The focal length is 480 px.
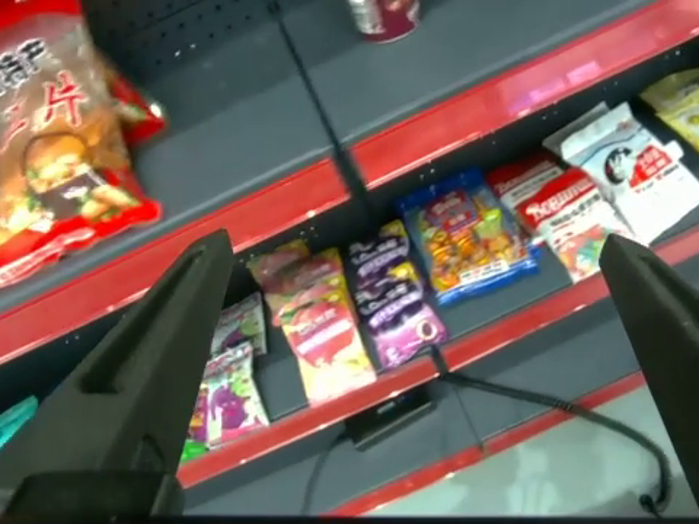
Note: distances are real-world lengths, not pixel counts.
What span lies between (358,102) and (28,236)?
0.316 m

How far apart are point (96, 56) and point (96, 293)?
0.758ft

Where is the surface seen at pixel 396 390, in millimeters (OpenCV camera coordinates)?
(75, 203, 749)

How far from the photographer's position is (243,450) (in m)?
0.772

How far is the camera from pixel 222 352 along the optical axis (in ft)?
2.735

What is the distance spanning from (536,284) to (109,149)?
589 mm

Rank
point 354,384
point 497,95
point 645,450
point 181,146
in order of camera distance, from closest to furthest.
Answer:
point 497,95
point 181,146
point 354,384
point 645,450

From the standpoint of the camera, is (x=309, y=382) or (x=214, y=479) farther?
(x=214, y=479)

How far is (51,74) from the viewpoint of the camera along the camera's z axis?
1.488ft

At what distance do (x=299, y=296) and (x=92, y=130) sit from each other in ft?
1.464

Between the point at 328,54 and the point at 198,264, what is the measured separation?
1.500ft

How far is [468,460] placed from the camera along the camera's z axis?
1.013 meters

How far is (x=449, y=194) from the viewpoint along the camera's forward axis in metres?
0.838

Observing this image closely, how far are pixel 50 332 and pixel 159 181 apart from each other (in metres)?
0.169

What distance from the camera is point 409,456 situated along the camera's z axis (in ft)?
3.372

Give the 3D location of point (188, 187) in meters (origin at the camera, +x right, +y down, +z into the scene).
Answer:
(-0.147, -0.068, 0.455)

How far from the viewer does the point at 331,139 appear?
426 millimetres

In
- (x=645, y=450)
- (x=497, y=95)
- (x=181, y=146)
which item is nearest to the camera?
(x=497, y=95)

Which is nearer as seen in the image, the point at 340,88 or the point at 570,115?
the point at 340,88

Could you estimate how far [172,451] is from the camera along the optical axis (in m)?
0.092

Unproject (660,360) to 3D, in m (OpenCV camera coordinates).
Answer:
(0.068, 0.021, 0.100)

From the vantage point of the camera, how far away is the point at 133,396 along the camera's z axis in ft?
0.258

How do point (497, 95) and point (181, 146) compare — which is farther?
point (181, 146)
